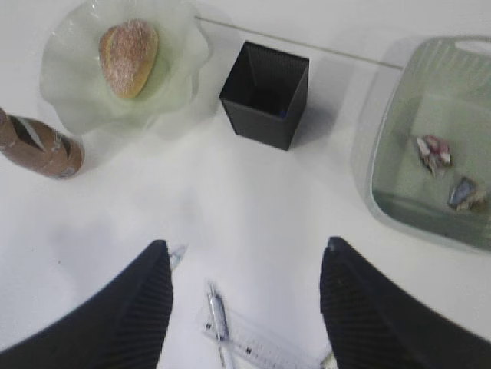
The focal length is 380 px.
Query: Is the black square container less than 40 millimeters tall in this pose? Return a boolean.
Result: false
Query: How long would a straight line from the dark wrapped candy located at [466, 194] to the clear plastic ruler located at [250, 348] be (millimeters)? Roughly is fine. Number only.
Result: 285
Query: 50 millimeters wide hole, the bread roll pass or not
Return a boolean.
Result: false
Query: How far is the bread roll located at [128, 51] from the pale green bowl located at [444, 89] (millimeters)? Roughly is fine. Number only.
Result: 383
